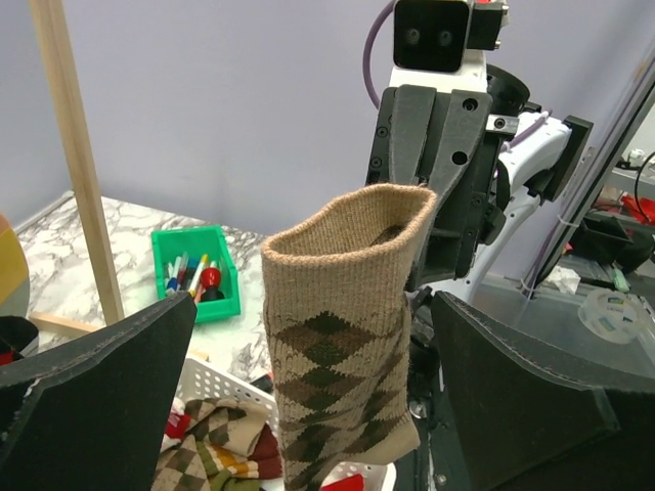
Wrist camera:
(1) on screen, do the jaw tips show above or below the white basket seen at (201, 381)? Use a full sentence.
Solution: The jaw tips appear above the white basket seen at (201, 381) in the image.
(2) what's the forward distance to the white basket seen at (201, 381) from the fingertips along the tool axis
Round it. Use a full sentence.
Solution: The approach-axis offset between the TCP and the white basket is 12 centimetres.
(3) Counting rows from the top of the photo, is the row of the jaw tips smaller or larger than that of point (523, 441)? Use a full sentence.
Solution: The row number is smaller for the jaw tips.
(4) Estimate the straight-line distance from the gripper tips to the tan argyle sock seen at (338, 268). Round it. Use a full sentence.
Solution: The distance separating the tan argyle sock from the fingertips is 4 centimetres.
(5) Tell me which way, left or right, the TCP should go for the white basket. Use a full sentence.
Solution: To reach the white basket, the hand has to go left.
